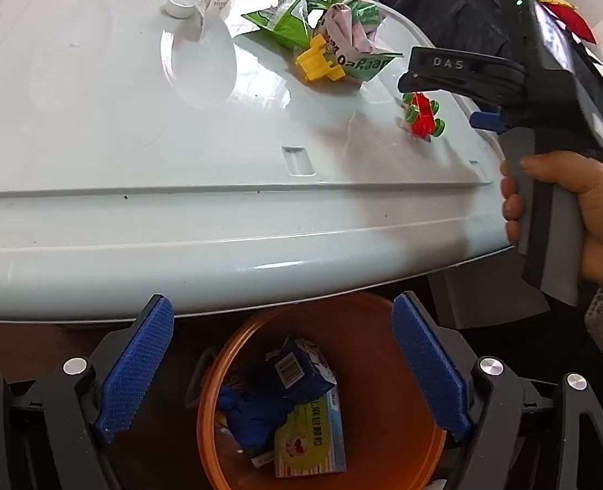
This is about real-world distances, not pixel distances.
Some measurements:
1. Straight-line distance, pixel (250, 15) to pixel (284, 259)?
They're about 10.2 inches apart.
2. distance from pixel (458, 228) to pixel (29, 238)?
Around 12.4 inches.
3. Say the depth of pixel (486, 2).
That's 14.9 inches.
